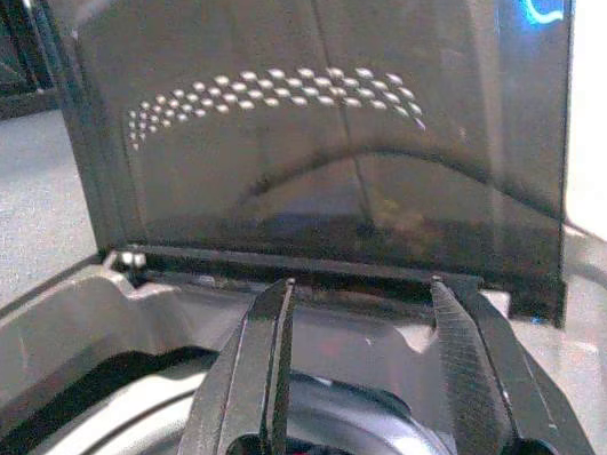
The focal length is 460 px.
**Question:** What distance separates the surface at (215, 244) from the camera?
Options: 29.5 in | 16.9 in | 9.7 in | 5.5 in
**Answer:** 16.9 in

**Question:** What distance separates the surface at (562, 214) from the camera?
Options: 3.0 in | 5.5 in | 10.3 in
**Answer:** 10.3 in

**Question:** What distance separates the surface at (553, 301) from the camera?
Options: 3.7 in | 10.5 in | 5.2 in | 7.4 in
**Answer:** 10.5 in

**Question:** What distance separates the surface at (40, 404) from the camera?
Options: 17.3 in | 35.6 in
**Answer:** 17.3 in

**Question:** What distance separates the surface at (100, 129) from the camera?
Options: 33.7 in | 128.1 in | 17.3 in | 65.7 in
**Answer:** 17.3 in

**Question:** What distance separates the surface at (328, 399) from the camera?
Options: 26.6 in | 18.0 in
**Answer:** 18.0 in

